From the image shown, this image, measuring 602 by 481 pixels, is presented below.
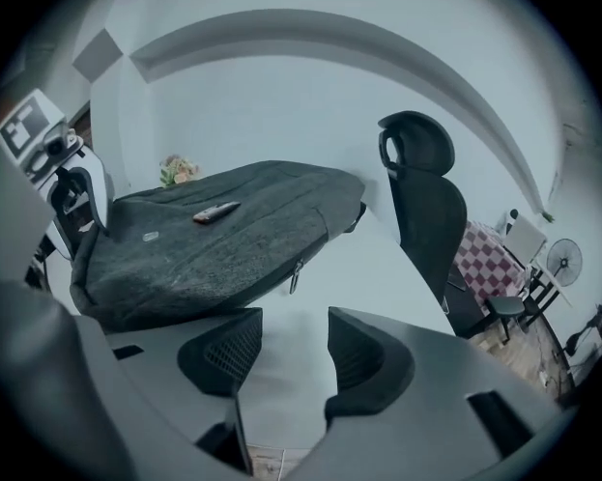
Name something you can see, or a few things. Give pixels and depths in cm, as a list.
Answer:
- black office chair (425, 203): 30.5 cm

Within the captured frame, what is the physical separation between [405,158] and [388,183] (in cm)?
39.0

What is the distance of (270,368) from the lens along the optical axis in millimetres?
98

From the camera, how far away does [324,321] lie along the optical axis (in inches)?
5.48

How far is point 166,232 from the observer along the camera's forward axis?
0.496 ft

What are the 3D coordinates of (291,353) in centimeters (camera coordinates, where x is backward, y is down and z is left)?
(-11.1, 10.0, 0.8)

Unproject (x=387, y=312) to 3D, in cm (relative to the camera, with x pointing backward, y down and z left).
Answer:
(-15.0, 8.6, -10.3)

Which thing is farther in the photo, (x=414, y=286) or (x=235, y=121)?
(x=235, y=121)

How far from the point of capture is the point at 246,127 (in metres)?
0.536

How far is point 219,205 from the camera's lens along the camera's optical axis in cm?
20.7

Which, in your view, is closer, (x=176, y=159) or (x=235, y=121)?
(x=176, y=159)

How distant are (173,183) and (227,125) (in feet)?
1.233

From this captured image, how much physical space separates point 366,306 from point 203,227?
22.6 centimetres

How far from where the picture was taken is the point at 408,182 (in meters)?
0.348

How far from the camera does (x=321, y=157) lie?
0.635 metres

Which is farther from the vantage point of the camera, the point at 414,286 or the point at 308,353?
the point at 414,286

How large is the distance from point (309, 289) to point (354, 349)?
10.8 cm

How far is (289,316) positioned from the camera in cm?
14.1
